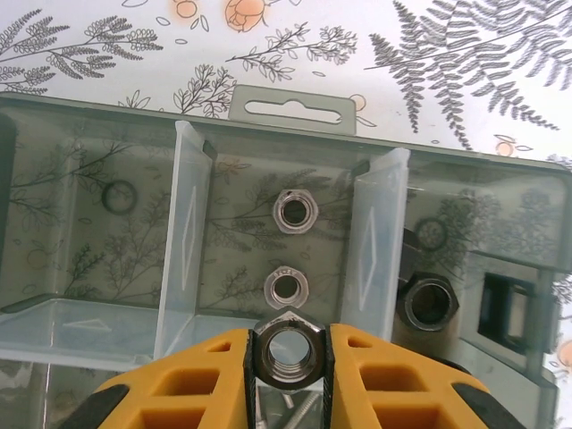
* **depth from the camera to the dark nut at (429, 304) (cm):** 15.3
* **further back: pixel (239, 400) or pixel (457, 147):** pixel (457, 147)
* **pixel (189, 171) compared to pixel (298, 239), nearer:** pixel (189, 171)
